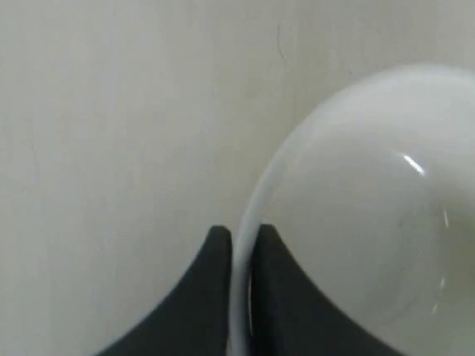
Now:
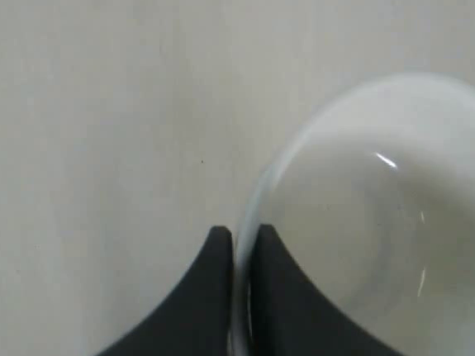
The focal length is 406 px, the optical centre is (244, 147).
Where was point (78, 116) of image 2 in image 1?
[132, 128]
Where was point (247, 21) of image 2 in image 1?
[429, 3]
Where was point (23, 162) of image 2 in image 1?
[18, 204]
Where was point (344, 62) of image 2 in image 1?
out of view
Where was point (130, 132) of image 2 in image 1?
[219, 170]
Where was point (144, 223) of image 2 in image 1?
hidden
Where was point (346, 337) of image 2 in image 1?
on the gripper
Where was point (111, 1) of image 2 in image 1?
out of view
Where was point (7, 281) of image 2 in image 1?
out of view
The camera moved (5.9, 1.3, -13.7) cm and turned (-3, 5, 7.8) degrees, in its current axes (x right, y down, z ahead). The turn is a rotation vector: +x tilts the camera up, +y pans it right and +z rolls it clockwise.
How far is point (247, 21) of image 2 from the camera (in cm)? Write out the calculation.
Match in image 1: (429, 3)
Lens distortion: small
With the camera's turn undone = (429, 3) rotated by (3, -5, -7.8) degrees = (369, -37)
Shift in x = 369 - 247 = 122 px
Pixels from centre = 369 - 244 = 125 px
Depth = (focal length * move right - pixels from centre * move ahead) / shift = (406 * 5.9 - 125 * (-13.7)) / 122 = (2395.4 - (-1712.5)) / 122 = 4107.9 / 122 = 33.7 cm
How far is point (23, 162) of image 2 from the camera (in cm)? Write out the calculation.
Match in image 1: (18, 204)
Lens distortion: small
With the camera's turn undone = (18, 204) rotated by (3, -5, -7.8) degrees = (-20, 219)
Shift in y = 219 - 162 = 57 px
Pixels from centre = 219 - 147 = 72 px
Depth = (focal length * move down - pixels from centre * move ahead) / shift = (406 * 1.3 - 72 * (-13.7)) / 57 = (527.8 - (-986.4)) / 57 = 1514.2 / 57 = 26.6 cm
